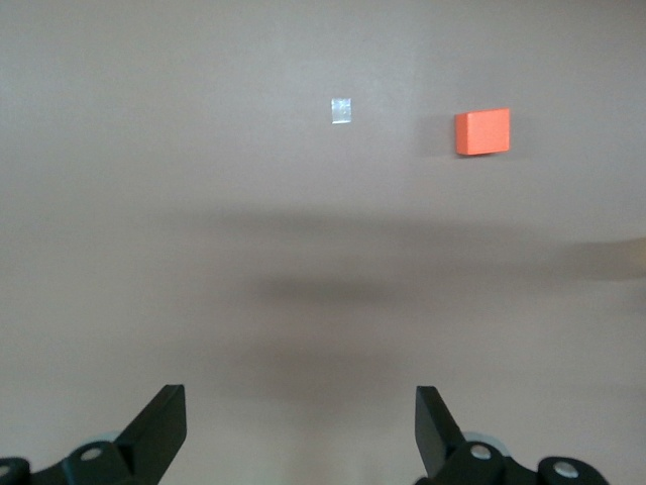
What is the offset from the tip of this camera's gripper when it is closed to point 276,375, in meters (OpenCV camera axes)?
(-0.067, 0.136, 0.439)

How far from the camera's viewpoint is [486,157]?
0.52 m

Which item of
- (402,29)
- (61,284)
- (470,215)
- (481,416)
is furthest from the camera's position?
(481,416)

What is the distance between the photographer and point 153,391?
2.018 feet

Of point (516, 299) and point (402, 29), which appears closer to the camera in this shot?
point (402, 29)

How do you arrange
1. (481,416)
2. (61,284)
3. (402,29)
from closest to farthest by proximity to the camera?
(402,29) → (61,284) → (481,416)

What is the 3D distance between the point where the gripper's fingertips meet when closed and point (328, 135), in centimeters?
40.8

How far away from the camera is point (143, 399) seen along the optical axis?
2.031ft

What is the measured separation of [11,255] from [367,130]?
0.54 metres

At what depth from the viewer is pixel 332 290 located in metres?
0.57

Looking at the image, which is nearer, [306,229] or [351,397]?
[306,229]

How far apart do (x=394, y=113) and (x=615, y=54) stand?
28.0 cm

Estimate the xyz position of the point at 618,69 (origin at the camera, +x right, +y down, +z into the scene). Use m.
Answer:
(0.367, -0.223, 0.487)

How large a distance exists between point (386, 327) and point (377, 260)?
0.346 ft

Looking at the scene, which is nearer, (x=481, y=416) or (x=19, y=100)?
(x=19, y=100)

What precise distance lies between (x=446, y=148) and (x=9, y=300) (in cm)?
67.2

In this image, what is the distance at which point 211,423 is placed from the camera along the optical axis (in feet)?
2.06

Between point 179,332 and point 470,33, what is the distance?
57.2cm

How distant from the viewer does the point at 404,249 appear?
550 millimetres

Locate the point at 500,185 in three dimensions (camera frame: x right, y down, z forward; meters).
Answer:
(0.235, -0.083, 0.526)

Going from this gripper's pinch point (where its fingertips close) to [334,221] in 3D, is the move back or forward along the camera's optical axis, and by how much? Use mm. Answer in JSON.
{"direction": "forward", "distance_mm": 378}

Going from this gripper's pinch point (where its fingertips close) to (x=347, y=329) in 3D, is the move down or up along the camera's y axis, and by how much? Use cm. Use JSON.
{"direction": "down", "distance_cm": 6.1}

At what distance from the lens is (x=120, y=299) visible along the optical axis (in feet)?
1.90

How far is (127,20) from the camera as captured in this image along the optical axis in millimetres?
485

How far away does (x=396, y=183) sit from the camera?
0.53 meters

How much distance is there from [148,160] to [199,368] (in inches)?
12.49

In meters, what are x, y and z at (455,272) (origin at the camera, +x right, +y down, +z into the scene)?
(0.185, 0.036, 0.557)
